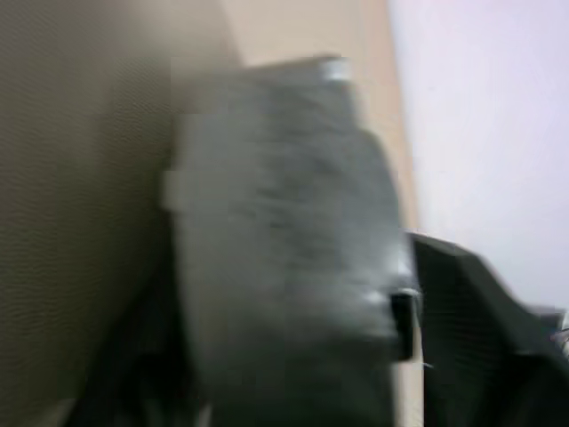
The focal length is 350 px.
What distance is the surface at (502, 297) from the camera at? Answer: 2.6 in
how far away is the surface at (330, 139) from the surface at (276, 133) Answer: 0.4 in
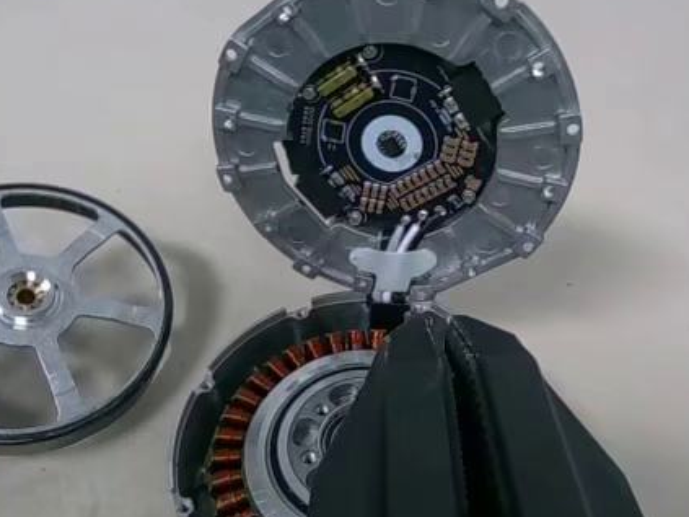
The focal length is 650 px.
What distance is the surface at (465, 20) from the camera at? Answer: 5.7 in
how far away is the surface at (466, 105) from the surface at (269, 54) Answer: 2.0 in
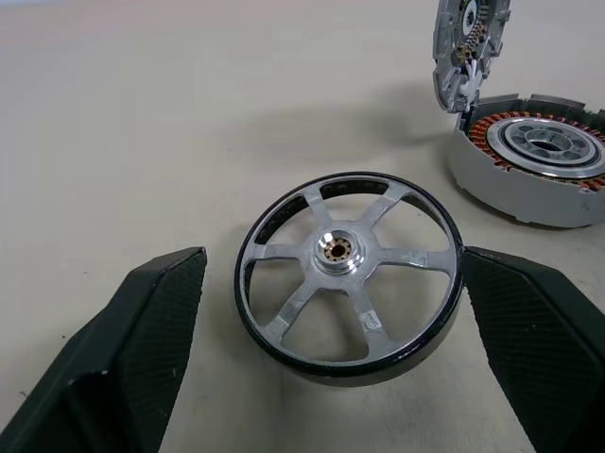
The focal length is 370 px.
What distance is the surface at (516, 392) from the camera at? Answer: 3.0 in
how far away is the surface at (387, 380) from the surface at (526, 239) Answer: 4.1 in
